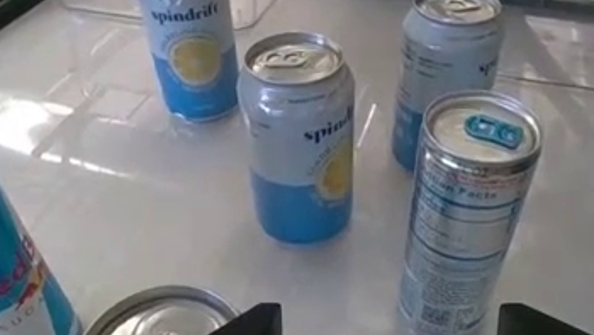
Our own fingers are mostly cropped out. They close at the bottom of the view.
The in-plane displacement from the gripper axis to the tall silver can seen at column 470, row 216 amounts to 4cm right and 2cm down.
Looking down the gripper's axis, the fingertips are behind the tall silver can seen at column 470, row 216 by 14cm.
